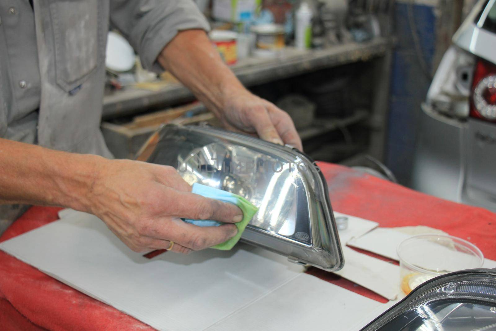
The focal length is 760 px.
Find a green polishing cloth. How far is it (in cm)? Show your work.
Position in the image: (227, 199)
Edges: (197, 183), (242, 233)
Size in the image = sqrt((242 - 197)^2 + (233 - 183)^2) = 67 px
Real size: about 10.3 cm
Distance from the camera = focal length * real size / size in the image = 760 * 10.3 / 67 = 116.8 cm
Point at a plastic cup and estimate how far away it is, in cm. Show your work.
Position in the image: (434, 258)
Edges: (400, 265), (479, 249)
Size in the image = sqrt((479 - 400)^2 + (265 - 249)^2) = 81 px
Real size: about 12.9 cm
Distance from the camera = focal length * real size / size in the image = 760 * 12.9 / 81 = 121.0 cm
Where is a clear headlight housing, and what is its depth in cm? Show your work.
Position in the image: (262, 186)
Edges: (167, 125), (343, 259)
Size in the image = sqrt((343 - 167)^2 + (259 - 125)^2) = 221 px
Real size: about 35.7 cm
Distance from the camera = focal length * real size / size in the image = 760 * 35.7 / 221 = 122.8 cm
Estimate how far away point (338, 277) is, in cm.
120.8
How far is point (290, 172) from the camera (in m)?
1.22
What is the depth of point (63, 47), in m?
1.33
